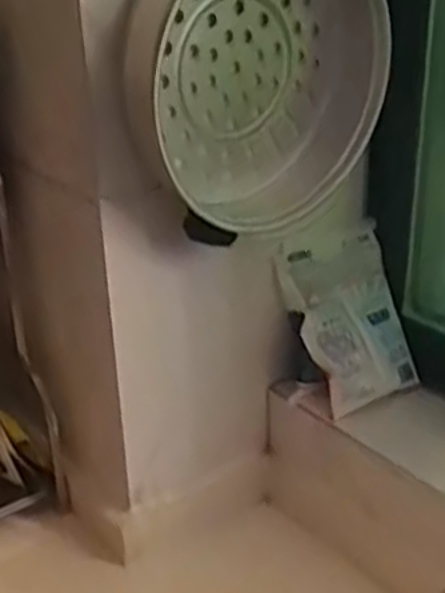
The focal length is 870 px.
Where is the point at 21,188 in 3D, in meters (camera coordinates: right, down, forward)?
(-0.214, -0.115, 0.960)

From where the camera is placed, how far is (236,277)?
845 mm

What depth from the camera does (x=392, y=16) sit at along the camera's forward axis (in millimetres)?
806

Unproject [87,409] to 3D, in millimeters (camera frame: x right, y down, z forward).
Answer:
(-156, 131, 1009)

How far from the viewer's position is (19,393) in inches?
47.87

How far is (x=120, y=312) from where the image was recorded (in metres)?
0.827

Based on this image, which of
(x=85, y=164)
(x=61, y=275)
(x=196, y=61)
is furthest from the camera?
(x=61, y=275)

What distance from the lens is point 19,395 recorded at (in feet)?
4.001

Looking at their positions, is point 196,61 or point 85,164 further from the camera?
point 85,164

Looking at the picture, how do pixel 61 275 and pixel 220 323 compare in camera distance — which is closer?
pixel 220 323

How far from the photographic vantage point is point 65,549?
3.053 ft

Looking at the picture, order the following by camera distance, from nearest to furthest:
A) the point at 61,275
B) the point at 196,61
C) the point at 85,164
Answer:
the point at 196,61
the point at 85,164
the point at 61,275

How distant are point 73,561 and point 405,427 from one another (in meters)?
0.384

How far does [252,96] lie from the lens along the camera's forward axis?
821 mm

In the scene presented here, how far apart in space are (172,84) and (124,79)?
1.69 inches

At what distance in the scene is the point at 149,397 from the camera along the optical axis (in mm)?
884

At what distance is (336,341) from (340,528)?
0.196 metres

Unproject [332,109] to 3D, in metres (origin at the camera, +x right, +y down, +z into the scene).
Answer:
(0.107, -0.179, 0.853)

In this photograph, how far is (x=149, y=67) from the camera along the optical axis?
0.707 m

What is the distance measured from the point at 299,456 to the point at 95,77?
0.441 metres

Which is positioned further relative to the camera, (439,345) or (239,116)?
(439,345)

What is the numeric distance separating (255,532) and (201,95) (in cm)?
45.0

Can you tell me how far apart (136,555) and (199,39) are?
0.522m
